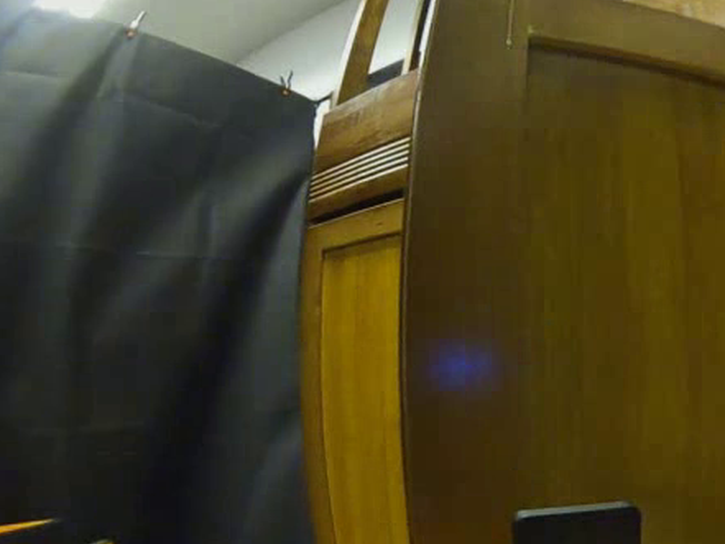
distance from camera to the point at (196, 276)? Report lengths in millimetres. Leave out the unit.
1379
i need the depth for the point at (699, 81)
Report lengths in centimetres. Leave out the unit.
18.3
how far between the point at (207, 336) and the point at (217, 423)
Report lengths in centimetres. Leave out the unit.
24.8
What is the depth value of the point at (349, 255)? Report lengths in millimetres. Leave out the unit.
518
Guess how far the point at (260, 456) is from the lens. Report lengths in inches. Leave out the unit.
51.6
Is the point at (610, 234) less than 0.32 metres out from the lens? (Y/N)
Y
